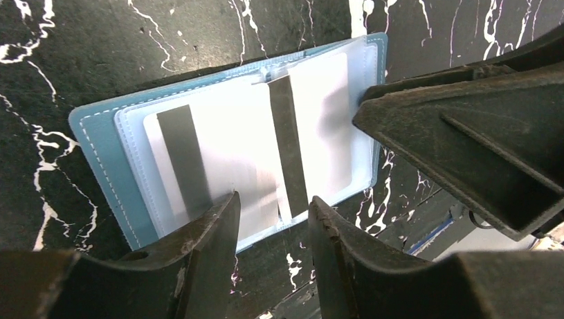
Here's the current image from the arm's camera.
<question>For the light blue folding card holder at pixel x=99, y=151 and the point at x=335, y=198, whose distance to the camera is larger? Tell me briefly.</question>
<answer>I think the point at x=335, y=198.</answer>
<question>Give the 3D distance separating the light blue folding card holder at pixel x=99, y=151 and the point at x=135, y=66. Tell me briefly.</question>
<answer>About 0.035 metres, straight-line.</answer>
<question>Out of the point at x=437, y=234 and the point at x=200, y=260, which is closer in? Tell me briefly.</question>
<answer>I'd say the point at x=200, y=260.</answer>
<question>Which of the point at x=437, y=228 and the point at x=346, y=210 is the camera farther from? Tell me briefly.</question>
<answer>Probably the point at x=437, y=228.</answer>
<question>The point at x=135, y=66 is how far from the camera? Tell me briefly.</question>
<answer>It's about 0.108 metres away.</answer>
